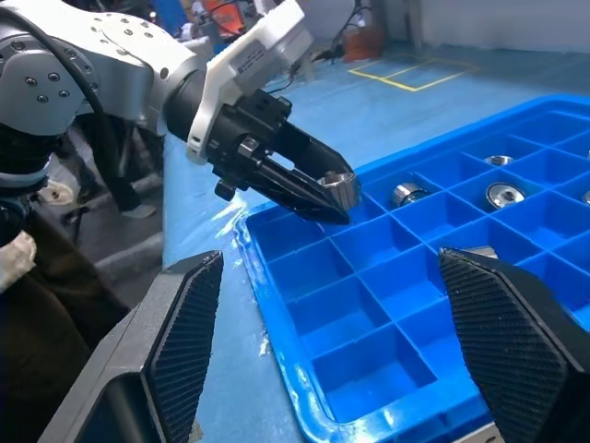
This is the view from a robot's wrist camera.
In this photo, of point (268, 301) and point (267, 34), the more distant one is point (268, 301).
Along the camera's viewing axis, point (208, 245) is 42.9 centimetres out.
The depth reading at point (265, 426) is 22.2 centimetres.
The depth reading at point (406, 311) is 25.6 centimetres.
